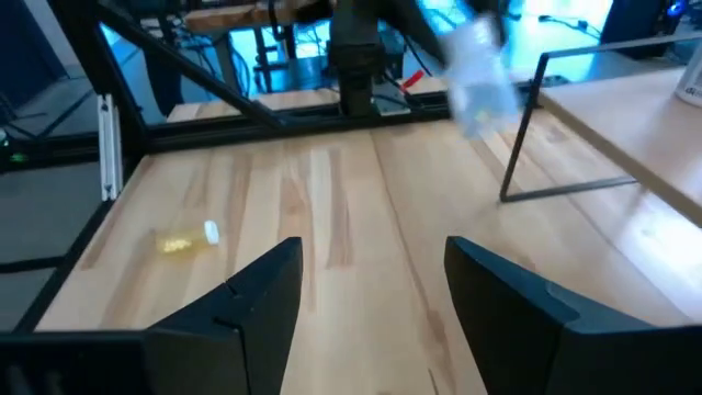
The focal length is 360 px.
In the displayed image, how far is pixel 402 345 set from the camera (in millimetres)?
302

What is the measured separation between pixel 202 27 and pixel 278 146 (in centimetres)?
110.6

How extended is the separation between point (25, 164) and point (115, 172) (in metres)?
0.21

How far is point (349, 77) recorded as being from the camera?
0.55 metres

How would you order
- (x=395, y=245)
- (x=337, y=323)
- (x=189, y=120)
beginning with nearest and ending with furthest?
1. (x=337, y=323)
2. (x=395, y=245)
3. (x=189, y=120)

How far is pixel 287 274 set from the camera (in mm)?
83

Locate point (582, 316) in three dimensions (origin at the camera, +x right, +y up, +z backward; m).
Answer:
(0.041, -0.022, -0.062)

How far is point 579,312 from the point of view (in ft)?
0.21

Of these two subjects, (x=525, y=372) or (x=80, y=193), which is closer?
(x=525, y=372)

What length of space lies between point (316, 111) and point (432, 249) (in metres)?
0.34

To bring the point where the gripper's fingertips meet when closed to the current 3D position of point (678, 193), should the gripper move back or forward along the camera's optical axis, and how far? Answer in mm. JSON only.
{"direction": "forward", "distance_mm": 107}

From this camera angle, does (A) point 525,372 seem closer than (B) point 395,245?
Yes

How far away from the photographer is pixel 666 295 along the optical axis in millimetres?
319

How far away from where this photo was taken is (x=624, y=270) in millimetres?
343

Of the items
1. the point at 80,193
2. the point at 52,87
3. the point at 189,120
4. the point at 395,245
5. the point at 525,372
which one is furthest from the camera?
the point at 52,87

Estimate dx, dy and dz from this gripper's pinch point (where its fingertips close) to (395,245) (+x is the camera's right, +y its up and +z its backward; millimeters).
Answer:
(40, -38, -283)

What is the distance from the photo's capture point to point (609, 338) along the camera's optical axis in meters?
0.05

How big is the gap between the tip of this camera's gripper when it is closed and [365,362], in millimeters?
220

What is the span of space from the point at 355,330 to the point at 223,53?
4.776ft

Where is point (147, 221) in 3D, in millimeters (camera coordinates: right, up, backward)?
(-261, -35, -455)

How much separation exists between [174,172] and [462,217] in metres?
0.42

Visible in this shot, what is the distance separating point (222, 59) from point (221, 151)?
3.565ft

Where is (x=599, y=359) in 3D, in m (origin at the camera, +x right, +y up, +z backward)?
(0.038, -0.025, -0.053)

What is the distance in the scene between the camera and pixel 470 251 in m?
0.10

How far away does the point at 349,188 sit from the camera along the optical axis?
1.565 ft

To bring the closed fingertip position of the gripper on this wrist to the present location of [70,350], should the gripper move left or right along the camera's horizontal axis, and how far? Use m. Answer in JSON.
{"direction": "left", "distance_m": 0.037}

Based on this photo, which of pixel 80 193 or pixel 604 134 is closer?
pixel 604 134
